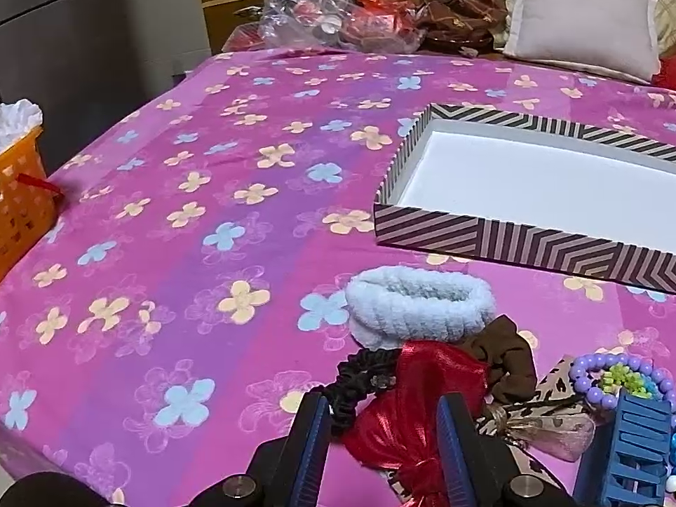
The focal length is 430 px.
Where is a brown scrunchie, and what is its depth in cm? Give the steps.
Location: (498, 347)
Edges: (482, 330), (527, 399)
Apparent size = sqrt((527 - 482)^2 + (399 - 330)^2) = 82 px
Physical size ≈ 4.2 cm
Distance = focal length * physical size / apparent size = 430 * 4.2 / 82 = 22.0 cm
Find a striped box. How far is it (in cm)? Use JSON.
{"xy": [402, 226], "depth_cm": 31.8}
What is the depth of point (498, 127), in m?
0.459
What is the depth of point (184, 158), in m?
0.489
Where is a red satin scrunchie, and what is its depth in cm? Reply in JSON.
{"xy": [393, 432], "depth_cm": 19.5}
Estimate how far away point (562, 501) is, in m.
0.070
